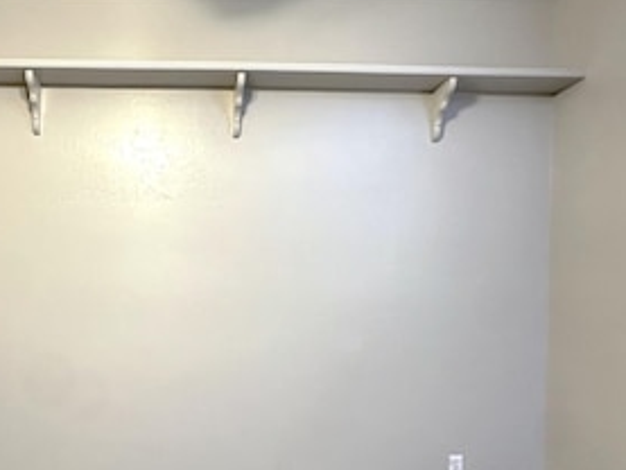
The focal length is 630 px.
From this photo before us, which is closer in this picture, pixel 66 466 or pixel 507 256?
pixel 66 466

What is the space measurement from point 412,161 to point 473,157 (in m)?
0.29

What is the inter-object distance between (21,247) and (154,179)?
28.7 inches

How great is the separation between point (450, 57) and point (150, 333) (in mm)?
1974

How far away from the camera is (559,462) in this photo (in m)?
3.22

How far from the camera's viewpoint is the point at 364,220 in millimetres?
3240

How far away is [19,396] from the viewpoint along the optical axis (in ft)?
9.16

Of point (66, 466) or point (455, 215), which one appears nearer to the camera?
point (66, 466)

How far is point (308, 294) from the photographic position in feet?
10.3

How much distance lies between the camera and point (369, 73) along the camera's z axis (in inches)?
118

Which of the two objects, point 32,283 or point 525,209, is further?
point 525,209

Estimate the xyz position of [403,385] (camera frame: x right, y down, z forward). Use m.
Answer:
(0.41, 0.75, 3.21)

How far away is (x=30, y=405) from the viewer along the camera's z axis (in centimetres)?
280

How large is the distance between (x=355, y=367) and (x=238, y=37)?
1.70 metres

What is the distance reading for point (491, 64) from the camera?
11.3 ft

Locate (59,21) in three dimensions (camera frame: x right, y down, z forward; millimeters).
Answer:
(-1226, -1029, 2972)

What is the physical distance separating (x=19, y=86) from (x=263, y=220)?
1.34m

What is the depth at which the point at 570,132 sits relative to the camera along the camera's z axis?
3329mm

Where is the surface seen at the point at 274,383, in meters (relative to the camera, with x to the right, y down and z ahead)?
(-0.20, 0.73, 3.08)

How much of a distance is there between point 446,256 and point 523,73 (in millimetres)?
864

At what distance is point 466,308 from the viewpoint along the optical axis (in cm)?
331
